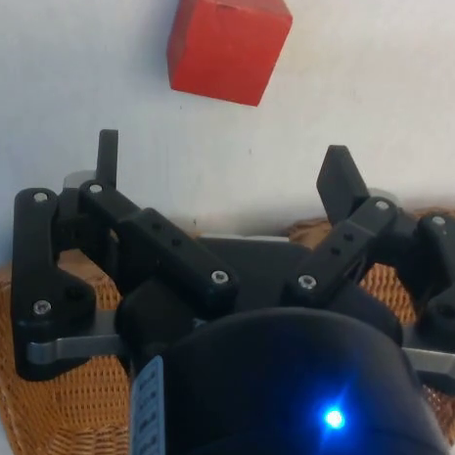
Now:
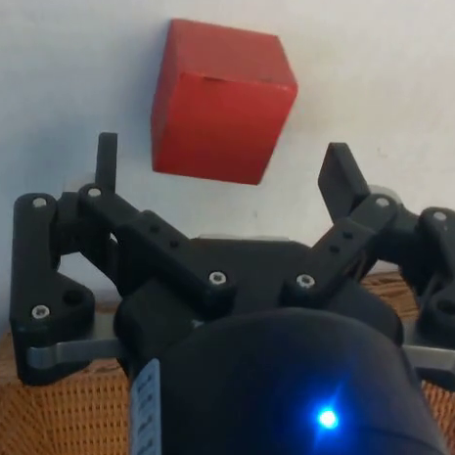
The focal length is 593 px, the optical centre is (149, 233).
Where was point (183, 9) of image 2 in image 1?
out of view
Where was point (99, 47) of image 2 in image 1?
out of view
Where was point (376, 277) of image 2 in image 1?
hidden
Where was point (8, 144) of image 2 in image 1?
[42, 73]
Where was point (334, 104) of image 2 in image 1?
[320, 50]
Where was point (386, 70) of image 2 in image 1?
[364, 23]
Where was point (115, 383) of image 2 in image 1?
hidden
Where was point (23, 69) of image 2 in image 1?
[62, 5]
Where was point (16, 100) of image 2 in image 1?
[52, 33]
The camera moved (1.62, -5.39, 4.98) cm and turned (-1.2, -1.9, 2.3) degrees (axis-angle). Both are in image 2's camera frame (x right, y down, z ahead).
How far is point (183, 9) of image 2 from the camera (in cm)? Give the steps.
In image 1: out of view, so can't triangulate
Depth by eye ~ 25.7 cm
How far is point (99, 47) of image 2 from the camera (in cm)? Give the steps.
In image 1: out of view, so can't triangulate
Depth by eye ~ 26.8 cm
